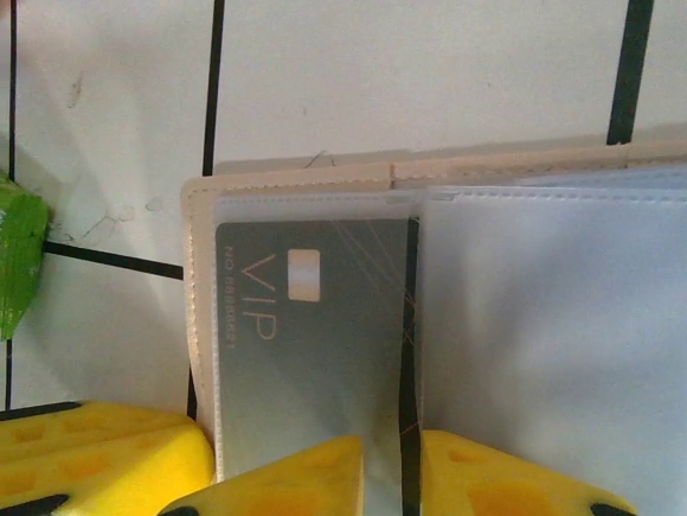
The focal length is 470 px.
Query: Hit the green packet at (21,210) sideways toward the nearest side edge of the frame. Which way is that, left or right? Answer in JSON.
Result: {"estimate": "left"}
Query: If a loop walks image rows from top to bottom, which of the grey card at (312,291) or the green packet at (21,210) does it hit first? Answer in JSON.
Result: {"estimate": "the green packet"}
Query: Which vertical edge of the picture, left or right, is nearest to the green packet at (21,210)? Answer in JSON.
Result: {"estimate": "left"}
